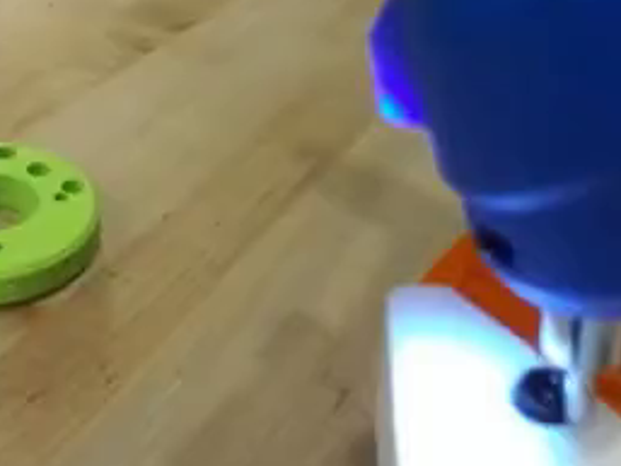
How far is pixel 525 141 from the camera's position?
117 millimetres

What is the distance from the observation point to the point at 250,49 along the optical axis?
55.1 centimetres

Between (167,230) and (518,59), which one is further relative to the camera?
(167,230)

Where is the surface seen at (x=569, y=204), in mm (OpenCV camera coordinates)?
(36, -4, 120)

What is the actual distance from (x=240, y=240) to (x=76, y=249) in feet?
0.258

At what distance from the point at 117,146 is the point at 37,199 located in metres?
0.075

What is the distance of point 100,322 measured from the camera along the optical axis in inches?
14.36

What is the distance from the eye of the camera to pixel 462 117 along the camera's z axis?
0.398 feet

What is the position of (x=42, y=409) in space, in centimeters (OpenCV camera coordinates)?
(-9.8, 6.4, 33.0)

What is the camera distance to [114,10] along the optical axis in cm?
56.0

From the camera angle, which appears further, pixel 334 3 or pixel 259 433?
pixel 334 3

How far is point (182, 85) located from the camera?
1.663 ft

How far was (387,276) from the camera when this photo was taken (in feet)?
1.354

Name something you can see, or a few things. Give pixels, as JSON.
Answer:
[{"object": "dark screw", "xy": [547, 397]}]

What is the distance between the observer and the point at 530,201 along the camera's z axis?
0.402 feet

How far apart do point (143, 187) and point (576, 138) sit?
342 millimetres

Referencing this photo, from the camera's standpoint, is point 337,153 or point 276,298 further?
point 337,153

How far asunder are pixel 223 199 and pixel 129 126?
0.241ft
